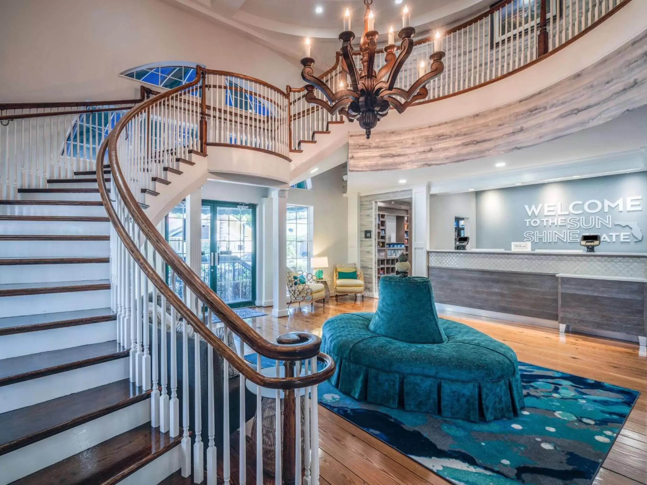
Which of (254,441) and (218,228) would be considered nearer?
(254,441)

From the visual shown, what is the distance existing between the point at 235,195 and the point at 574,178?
5.89 meters

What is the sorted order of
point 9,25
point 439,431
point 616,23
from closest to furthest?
point 439,431 < point 616,23 < point 9,25

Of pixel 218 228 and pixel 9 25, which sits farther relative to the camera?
pixel 218 228

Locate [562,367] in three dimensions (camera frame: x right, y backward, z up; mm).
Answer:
(2621, -3584, -1375)

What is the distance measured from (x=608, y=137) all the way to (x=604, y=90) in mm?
910

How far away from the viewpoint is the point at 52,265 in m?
2.14

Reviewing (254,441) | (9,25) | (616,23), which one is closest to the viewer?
(254,441)

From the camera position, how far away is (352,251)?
26.3ft

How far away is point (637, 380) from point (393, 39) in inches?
160

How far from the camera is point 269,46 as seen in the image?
637 cm

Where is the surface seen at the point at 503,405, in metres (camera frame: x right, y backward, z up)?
(1.40, -2.52, -1.28)

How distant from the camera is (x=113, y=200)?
2.37 meters

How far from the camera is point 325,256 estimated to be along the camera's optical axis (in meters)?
7.72

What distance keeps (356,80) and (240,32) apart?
14.9ft

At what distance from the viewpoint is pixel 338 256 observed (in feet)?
26.7

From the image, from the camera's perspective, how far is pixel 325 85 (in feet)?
8.99

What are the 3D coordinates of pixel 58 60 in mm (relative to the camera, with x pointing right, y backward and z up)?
(-3619, -4044, 2487)

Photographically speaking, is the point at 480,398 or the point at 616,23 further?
the point at 616,23

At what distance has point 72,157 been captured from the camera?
3.51 m

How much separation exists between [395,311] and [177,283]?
12.9 ft

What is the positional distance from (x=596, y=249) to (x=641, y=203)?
924 mm

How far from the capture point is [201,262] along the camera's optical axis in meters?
5.95
